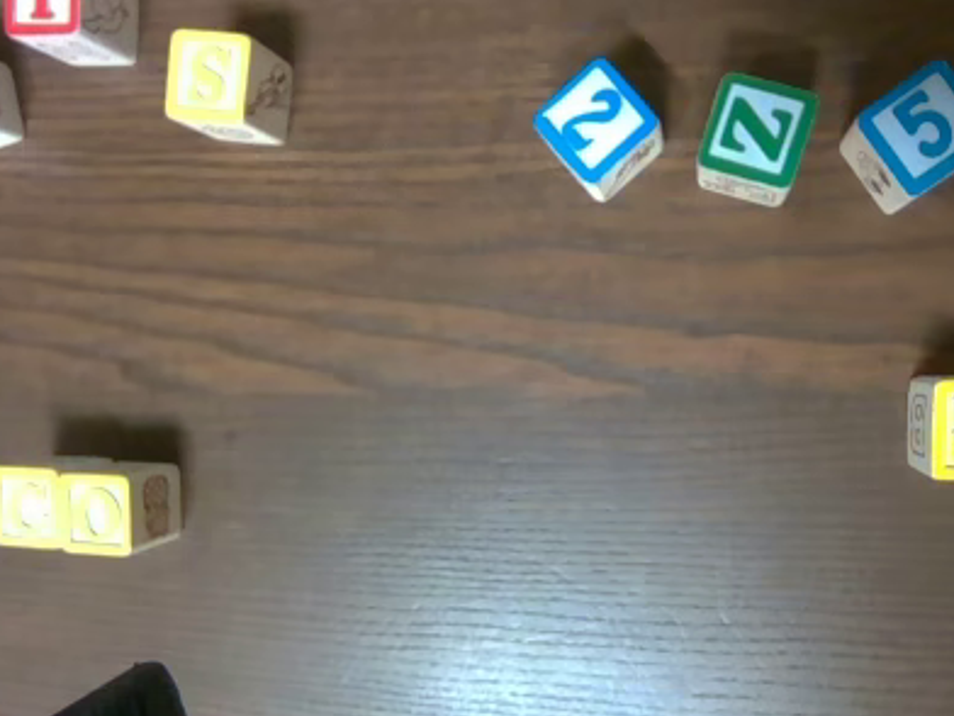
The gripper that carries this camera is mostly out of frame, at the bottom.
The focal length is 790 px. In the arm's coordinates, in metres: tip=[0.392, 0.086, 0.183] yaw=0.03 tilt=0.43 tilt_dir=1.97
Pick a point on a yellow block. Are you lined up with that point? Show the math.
Yellow block: pixel (208, 57)
Spot straight below the gripper: (651, 502)
Offset right in the image ≈ -0.148 m
Offset up in the image ≈ 0.153 m
Image right, in the arm's axes = (cos(yaw), sin(yaw)) = (cos(0.03), sin(0.03)) = (1.000, 0.030)
Image up, in the arm's axes = (-sin(yaw), cos(yaw)) = (-0.030, 1.000)
Move = offset right * image right + offset up * image up = -0.148 * (1.000, 0.030) + 0.153 * (-0.030, 1.000) = (-0.153, 0.149) m
Goal = tip + move = (0.392, 0.086) + (-0.153, 0.149) = (0.239, 0.235) m
Distance to move = sqrt((-0.153)^2 + 0.149^2) = 0.214 m
Lined up (within 0.02 m)? 0.214 >= 0.02, so no
